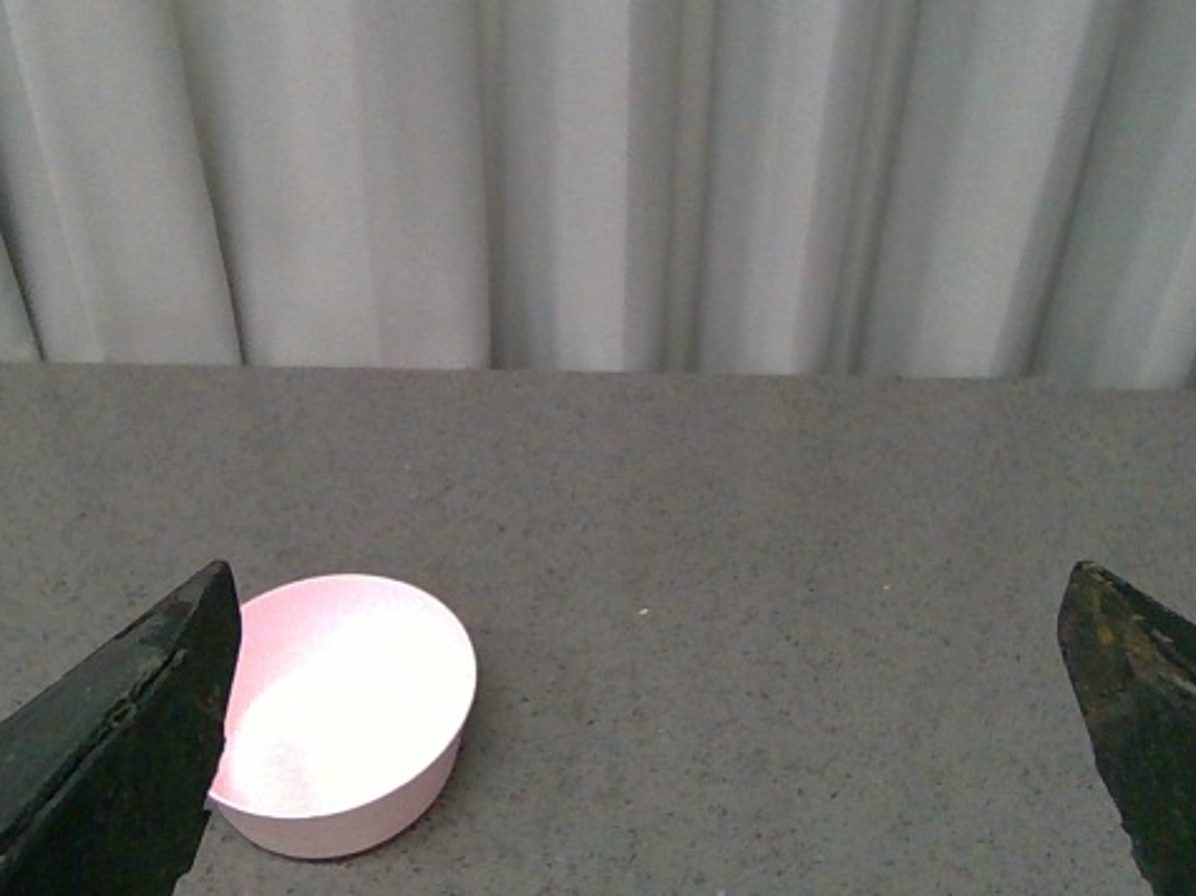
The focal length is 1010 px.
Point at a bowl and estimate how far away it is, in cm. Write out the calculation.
Pixel: (346, 703)
Endpoints: (320, 858), (372, 578)
Size in pixels = sqrt((372 - 320)^2 + (858 - 578)^2) = 285 px
Actual size: about 11.9 cm
Distance from the camera = focal length * actual size / size in pixels = 1010 * 11.9 / 285 = 42.2 cm
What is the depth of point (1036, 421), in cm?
64.3
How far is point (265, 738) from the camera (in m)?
0.43
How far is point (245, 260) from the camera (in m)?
0.68
